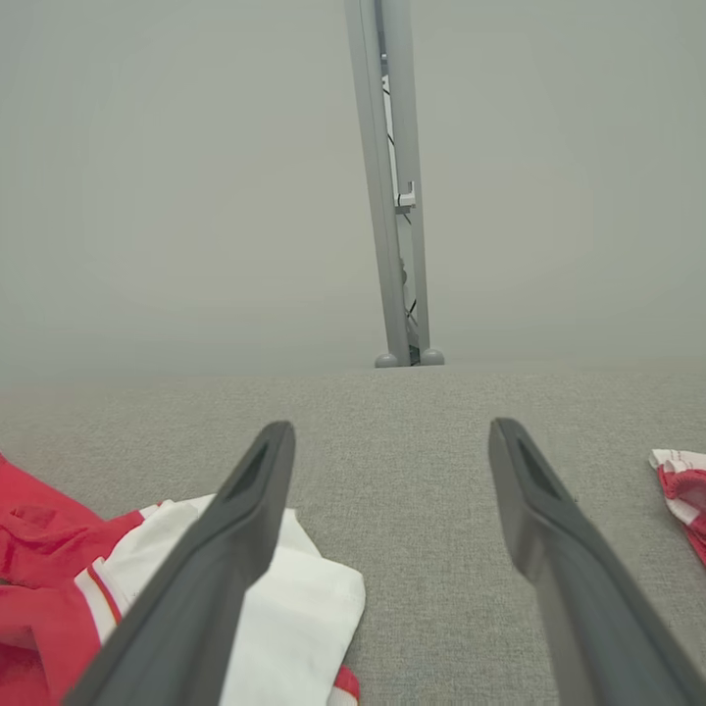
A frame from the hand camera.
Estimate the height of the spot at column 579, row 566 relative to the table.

about 6.6 inches

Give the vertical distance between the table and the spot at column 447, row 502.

about 0.0 inches

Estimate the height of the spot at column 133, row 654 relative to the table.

about 6.9 inches

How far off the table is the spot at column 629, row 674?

about 6.6 inches

